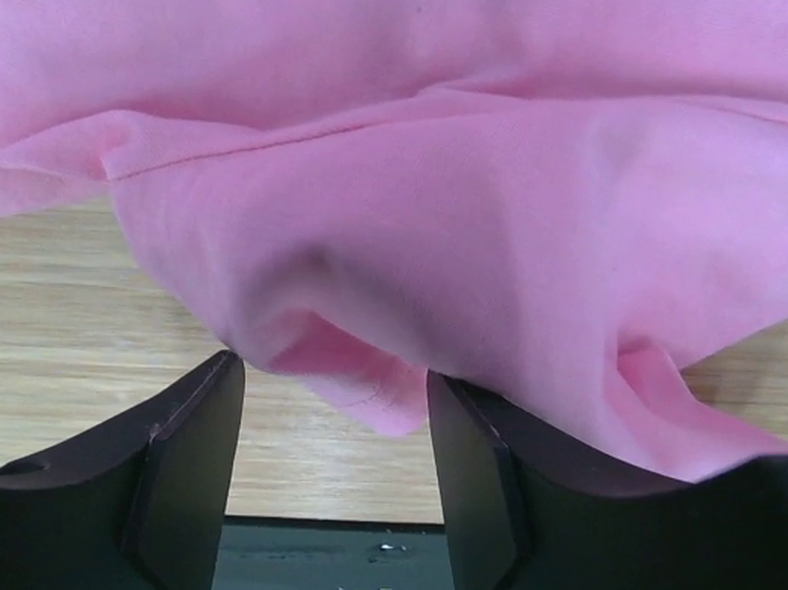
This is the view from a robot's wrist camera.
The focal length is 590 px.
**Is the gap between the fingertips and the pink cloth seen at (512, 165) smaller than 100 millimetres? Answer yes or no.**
Yes

